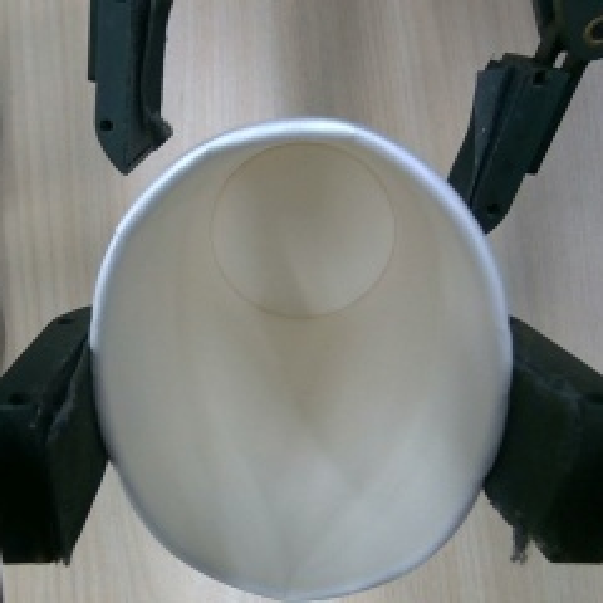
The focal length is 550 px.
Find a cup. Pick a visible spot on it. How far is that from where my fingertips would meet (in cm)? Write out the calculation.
Where the fingertips would meet: at (282, 338), depth ≈ 11.4 cm
Cup: at (302, 378), depth ≈ 11.5 cm
Forward = object depth - fingertip depth = 11.5 - 11.4 = 0.1 cm
Right of the fingertips ≈ 0.4 cm
Down from the fingertips ≈ 0.8 cm
Straight-line distance = sqrt(forward^2 + right^2 + down^2) = sqrt(0.1^2 + 0.4^2 + 0.8^2) = 0.9 cm
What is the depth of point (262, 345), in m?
0.124
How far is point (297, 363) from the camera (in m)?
0.120
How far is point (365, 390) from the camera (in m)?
0.103
